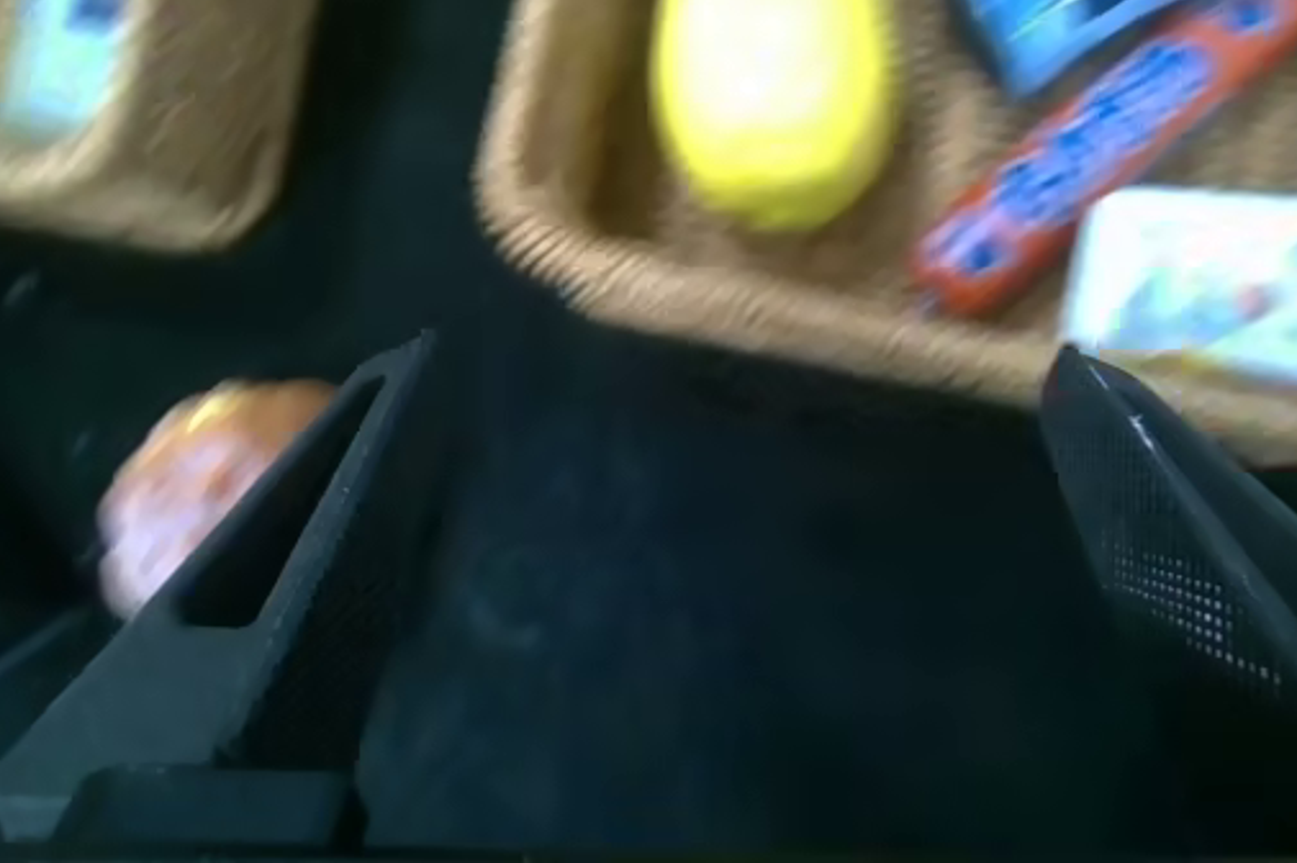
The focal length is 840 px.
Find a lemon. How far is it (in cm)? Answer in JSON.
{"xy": [771, 73], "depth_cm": 19.3}
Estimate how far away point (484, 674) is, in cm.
25.6
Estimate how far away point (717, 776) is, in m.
0.250
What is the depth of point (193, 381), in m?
0.268
